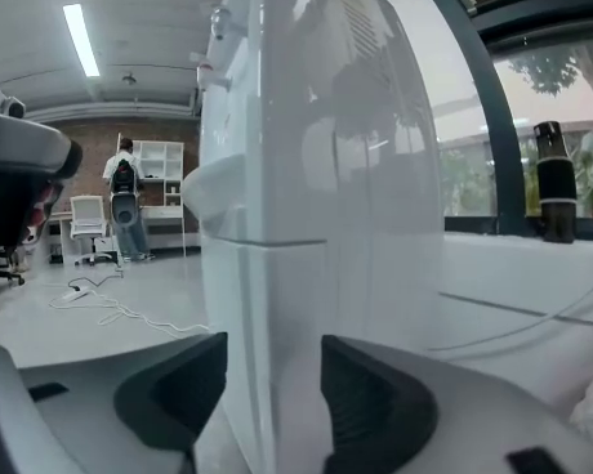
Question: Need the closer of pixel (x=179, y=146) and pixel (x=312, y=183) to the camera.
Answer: pixel (x=312, y=183)

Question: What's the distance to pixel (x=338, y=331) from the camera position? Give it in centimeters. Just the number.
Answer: 13.3

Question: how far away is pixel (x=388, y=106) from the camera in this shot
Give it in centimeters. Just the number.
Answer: 16.4

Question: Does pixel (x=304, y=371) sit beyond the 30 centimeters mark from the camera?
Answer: no

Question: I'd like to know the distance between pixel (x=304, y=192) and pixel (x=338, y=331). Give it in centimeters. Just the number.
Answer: 10.1

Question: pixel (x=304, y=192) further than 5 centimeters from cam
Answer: yes

